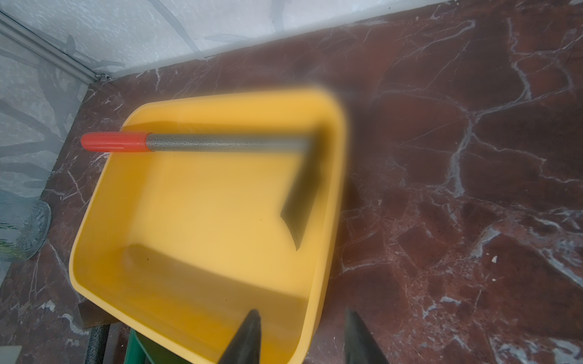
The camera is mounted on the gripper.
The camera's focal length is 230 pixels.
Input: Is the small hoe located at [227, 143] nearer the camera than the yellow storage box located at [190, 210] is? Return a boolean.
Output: True
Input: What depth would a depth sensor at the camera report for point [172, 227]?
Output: About 356 mm.
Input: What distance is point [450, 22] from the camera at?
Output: About 270 mm.
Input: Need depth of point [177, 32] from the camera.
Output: About 480 mm.
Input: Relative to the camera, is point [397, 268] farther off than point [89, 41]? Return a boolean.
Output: False
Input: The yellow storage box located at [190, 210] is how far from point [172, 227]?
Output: About 37 mm.
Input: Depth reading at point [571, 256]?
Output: About 173 mm.
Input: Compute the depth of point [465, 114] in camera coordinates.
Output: About 234 mm.
